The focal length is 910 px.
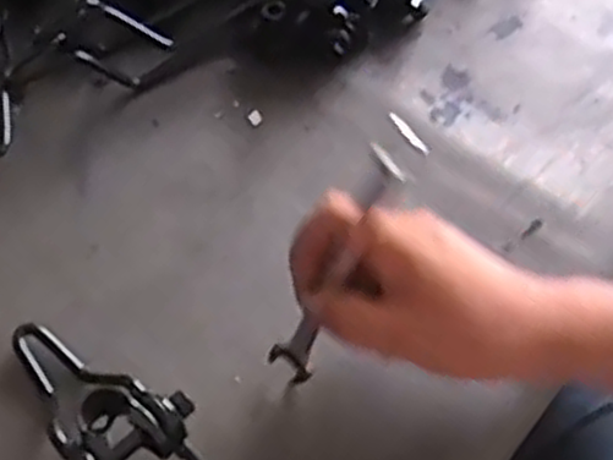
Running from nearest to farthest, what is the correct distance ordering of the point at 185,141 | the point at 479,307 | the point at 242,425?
1. the point at 479,307
2. the point at 242,425
3. the point at 185,141

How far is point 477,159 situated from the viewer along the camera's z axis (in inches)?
23.07

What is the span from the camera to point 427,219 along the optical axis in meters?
0.442

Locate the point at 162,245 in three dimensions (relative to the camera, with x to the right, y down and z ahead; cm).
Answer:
(-8.7, 0.9, 54.4)

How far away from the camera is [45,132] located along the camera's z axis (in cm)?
58.7

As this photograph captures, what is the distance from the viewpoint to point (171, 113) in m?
0.599

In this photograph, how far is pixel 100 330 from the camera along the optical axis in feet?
1.648

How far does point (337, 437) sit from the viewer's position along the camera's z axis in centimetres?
47.3

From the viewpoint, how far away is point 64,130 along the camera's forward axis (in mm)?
590

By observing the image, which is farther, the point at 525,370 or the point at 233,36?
the point at 233,36

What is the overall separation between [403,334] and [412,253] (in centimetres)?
4.0

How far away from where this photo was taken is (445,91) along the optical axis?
24.55 inches

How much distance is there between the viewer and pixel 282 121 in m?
0.600

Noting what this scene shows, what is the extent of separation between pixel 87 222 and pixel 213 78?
13.9cm

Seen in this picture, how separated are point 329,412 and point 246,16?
28.9 centimetres

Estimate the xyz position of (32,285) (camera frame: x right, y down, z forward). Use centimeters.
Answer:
(-15.8, 3.2, 51.8)

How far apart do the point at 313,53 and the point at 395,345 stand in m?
0.258

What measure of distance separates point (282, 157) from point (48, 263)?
16.1 centimetres

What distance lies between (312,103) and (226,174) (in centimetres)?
8.0

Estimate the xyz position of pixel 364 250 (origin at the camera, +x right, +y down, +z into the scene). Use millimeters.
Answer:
(27, 10, 428)

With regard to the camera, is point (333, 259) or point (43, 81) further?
point (43, 81)

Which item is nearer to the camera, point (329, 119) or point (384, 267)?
point (384, 267)

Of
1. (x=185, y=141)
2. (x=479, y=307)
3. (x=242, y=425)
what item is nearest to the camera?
(x=479, y=307)
